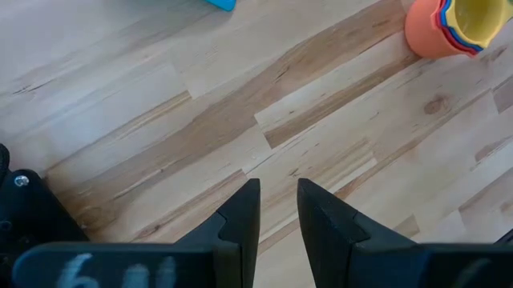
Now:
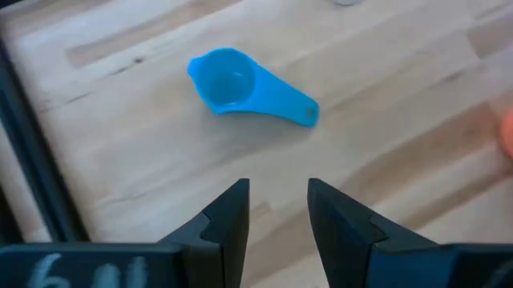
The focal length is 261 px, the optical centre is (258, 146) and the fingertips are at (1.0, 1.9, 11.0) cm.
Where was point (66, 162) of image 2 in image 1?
out of view
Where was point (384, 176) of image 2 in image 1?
[303, 62]
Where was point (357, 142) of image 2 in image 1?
[277, 29]
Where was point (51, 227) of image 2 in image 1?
out of view
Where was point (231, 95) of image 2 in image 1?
out of view
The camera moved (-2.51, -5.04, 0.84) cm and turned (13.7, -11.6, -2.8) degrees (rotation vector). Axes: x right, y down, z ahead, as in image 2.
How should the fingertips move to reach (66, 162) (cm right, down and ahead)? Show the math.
Same point in image 1: out of view, so can't triangulate
Estimated depth ≈ 26.0 cm
Right of the camera ≈ -19.4 cm
Down from the camera ≈ 1.6 cm
From the fingertips = (right, down, depth) − fingertips = (-19.4, 1.6, 26.0) − (1.0, 1.9, 11.0) = (-20.4, -0.3, 15.0) cm
Between the fingers? no
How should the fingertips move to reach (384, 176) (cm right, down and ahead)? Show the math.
Same point in image 1: (303, 62)
Lens distortion: small
Corrected for the turn = (303, 62) rotated by (-13.7, 11.6, 2.8) degrees = (360, 128)
Disparity in y = 128 − 176 = -48 px
Pixels from centre = 128 − 146 = -18 px
Depth = (focal length × move down − pixels from centre × move ahead) ÷ disparity = (261 × (-5.04) − (-18) × 0.84) ÷ (-48) = (-1315.44 − (-15.12)) ÷ (-48) = -1300.32 ÷ (-48) = 27.1 cm
Right of the camera = (x − centre x) × depth ÷ focal length = (384 − 258) × 27.1 ÷ 261 = 13.1 cm
Down from the camera = (y − centre y) × depth ÷ focal length = (176 − 146) × 27.1 ÷ 261 = 3.1 cm
From the fingertips = (right, down, depth) − fingertips = (13.1, 3.1, 27.1) − (1.0, 1.9, 11.0) = (12.1, 1.2, 16.1) cm
Between the fingers? no
